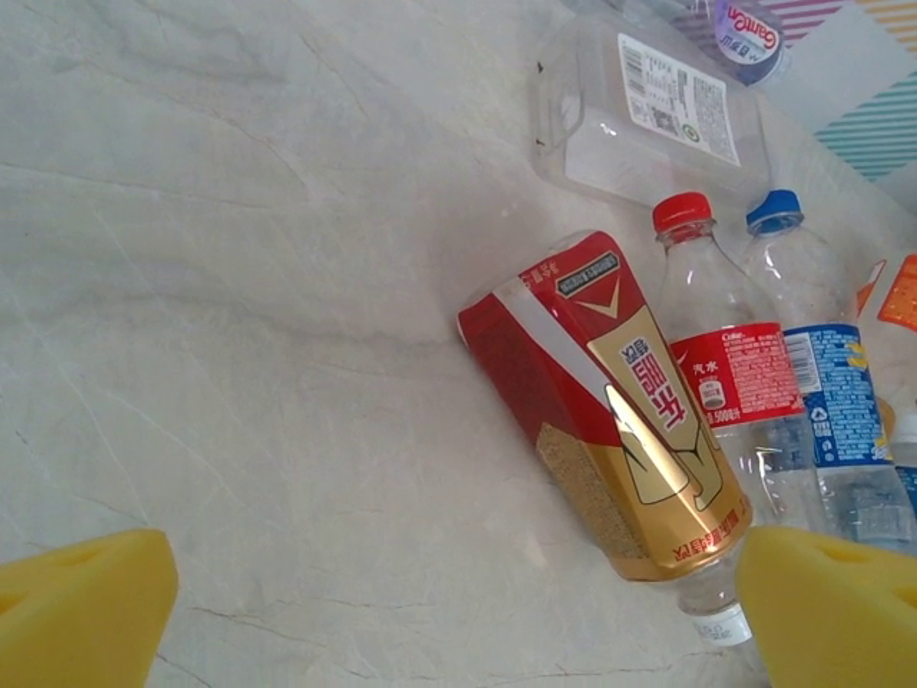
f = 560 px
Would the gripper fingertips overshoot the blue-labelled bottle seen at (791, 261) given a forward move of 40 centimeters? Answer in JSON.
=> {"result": true}
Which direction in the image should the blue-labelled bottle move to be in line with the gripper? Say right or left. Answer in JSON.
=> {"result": "left"}
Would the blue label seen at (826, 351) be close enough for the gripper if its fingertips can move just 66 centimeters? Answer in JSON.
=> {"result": true}
